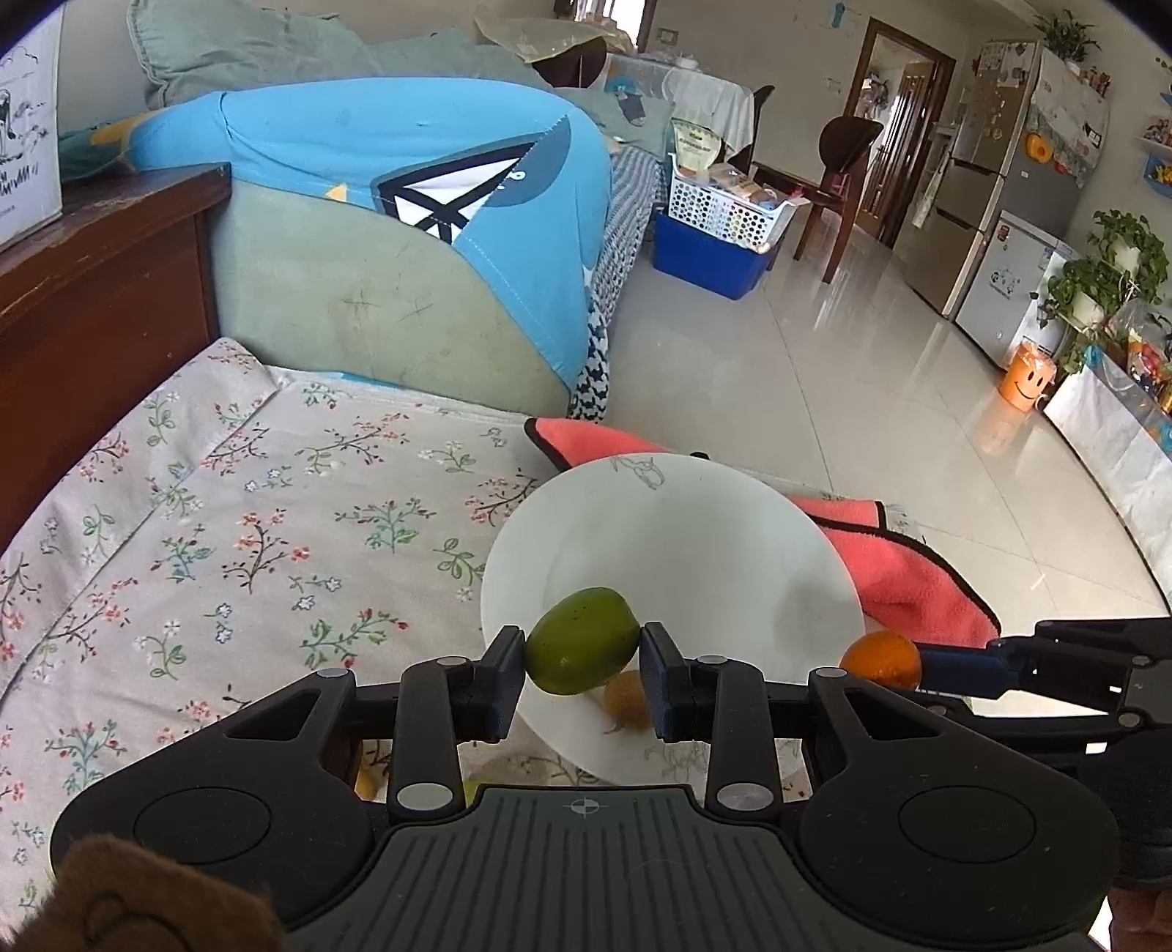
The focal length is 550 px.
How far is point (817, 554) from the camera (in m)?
0.303
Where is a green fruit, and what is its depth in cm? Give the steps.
Location: (587, 636)
Edge pixels: (532, 679), (629, 607)
Apparent size = sqrt((629 - 532)^2 + (679 - 607)^2) = 121 px
Actual size ≈ 3.2 cm
Depth = focal length * actual size / apparent size = 550 * 3.2 / 121 = 14.5 cm
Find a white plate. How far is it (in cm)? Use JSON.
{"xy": [705, 550], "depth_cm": 31.0}
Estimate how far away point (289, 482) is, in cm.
31.0
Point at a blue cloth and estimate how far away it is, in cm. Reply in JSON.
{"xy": [372, 143], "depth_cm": 28.5}
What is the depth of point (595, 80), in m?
1.588
